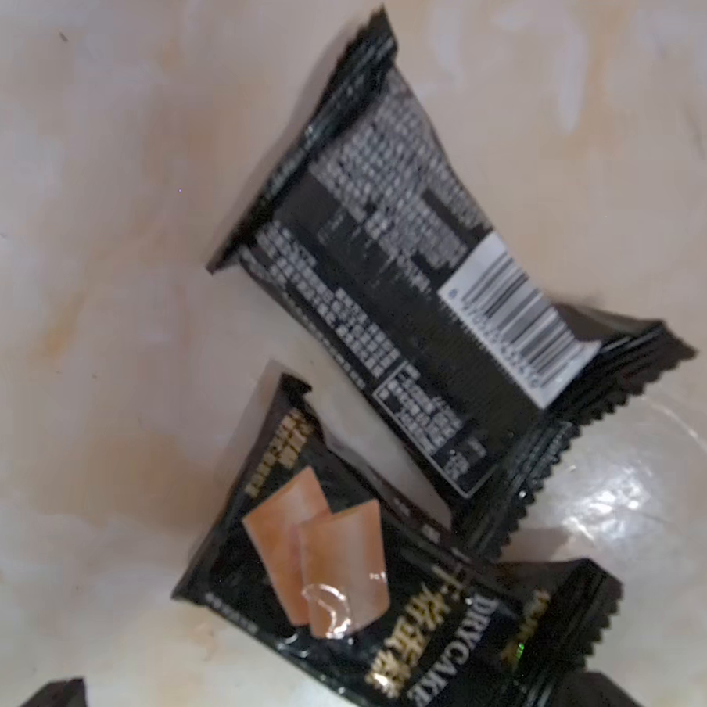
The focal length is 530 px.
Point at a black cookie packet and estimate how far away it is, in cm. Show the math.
Pixel: (367, 241)
Edge pixels: (296, 139), (574, 436)
Size in pixels = sqrt((574 - 296)^2 + (436 - 139)^2) = 407 px
True size ≈ 7.7 cm
Depth = focal length * true size / size in pixels = 530 * 7.7 / 407 = 10.0 cm
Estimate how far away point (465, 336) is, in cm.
9.8
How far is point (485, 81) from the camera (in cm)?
11.1
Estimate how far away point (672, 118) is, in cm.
10.7
